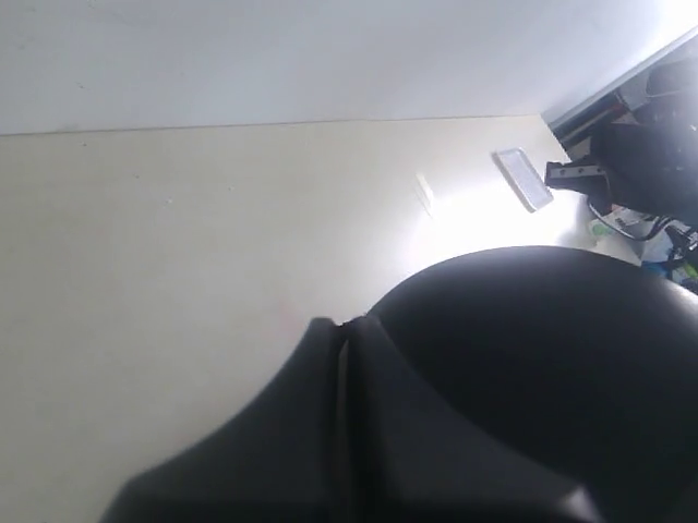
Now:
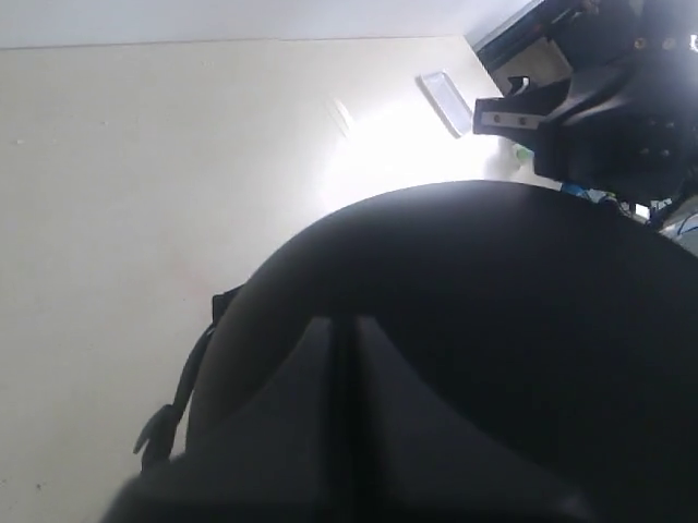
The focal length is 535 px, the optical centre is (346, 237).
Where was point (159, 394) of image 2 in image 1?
hidden
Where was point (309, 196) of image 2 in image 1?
[392, 259]
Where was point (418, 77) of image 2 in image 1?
[494, 153]
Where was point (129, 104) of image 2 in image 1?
[250, 174]
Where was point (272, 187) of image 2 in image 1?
[360, 249]
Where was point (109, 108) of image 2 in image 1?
[236, 178]
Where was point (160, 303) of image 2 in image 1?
[268, 343]
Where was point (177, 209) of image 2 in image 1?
[283, 264]
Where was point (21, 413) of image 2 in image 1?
[162, 422]
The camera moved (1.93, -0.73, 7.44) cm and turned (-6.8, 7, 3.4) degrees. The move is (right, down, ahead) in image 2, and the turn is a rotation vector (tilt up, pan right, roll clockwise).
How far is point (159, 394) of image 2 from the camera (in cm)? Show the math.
Match in image 1: hidden, so can't triangulate
Depth by eye ≈ 43.1 cm
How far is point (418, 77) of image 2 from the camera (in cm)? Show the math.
Match in image 1: (494, 153)
Lens distortion: small
With the camera's turn undone = (494, 153) rotated by (6.8, -7, -3.4) degrees = (421, 83)
Disparity in y = 83 − 77 = 6 px, too small to triangulate
Depth by eye ≈ 126.2 cm
